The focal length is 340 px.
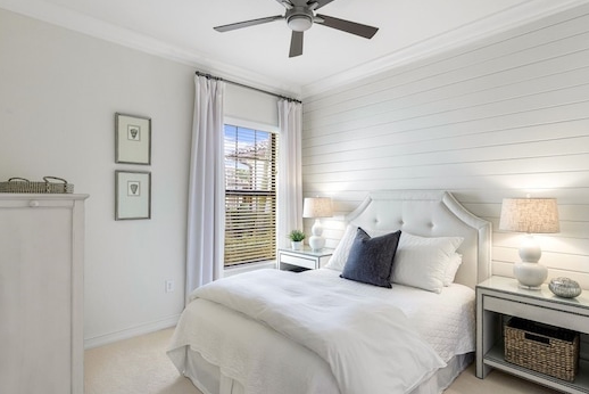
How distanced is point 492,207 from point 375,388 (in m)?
1.96

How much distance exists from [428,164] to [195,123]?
2.41 m

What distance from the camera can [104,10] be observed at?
2.89 meters

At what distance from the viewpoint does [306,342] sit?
1.64m

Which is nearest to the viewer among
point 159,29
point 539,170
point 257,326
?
point 257,326

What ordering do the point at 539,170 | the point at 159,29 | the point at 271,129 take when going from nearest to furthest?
1. the point at 539,170
2. the point at 159,29
3. the point at 271,129

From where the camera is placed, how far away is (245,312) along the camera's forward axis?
2.08m

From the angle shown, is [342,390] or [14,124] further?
[14,124]

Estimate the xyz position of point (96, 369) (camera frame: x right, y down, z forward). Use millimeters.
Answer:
(-1491, 1306, 2706)

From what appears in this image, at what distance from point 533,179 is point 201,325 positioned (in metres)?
2.68

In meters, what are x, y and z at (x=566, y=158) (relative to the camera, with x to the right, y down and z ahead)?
(2.01, -0.28, 2.38)

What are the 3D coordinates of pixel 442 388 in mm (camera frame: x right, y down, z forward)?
(1007, 1298, 2235)

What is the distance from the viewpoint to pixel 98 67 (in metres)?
3.14

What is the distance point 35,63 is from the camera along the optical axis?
286 cm

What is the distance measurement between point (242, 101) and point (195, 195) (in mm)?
1285

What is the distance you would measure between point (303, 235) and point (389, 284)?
1.64 metres

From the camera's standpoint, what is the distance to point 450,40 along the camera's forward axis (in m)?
3.03

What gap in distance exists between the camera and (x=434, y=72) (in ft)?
10.5

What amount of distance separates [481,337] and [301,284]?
4.49 feet

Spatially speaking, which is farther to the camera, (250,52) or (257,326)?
(250,52)

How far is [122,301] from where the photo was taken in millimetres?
3280

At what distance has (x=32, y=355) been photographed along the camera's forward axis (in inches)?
74.8

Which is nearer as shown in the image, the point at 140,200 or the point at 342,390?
the point at 342,390
